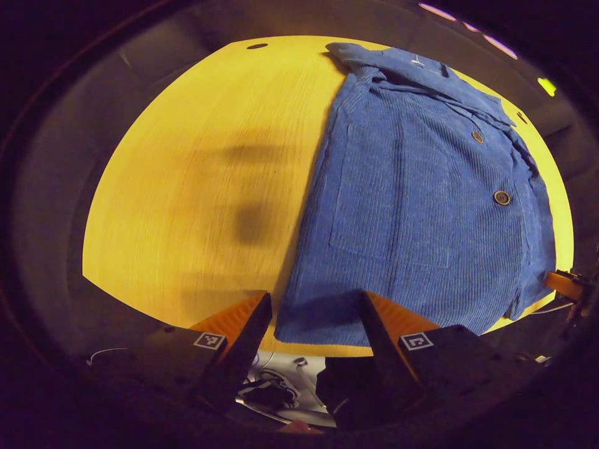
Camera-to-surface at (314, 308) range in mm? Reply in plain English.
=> It's 149 mm away.
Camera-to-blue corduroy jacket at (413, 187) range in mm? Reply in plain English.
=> It's 168 mm away.
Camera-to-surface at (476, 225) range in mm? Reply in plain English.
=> It's 150 mm away.
